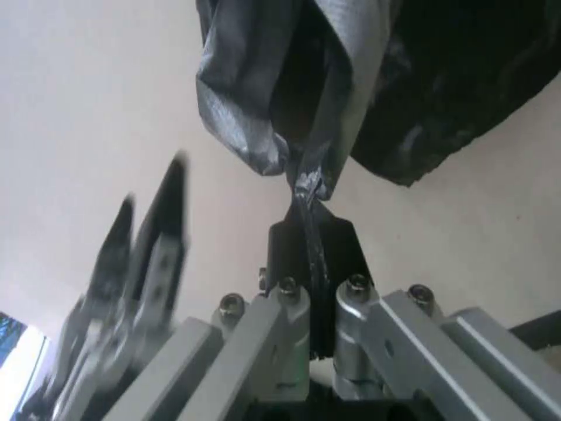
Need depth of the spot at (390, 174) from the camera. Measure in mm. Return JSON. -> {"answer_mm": 315}
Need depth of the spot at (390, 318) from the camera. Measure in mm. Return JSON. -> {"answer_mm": 79}
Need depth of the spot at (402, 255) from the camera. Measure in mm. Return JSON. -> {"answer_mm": 461}
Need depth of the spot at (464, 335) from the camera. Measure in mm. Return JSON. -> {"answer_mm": 76}
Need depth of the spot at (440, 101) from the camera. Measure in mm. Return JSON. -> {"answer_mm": 257}
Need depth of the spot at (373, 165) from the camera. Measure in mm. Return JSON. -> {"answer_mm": 315}
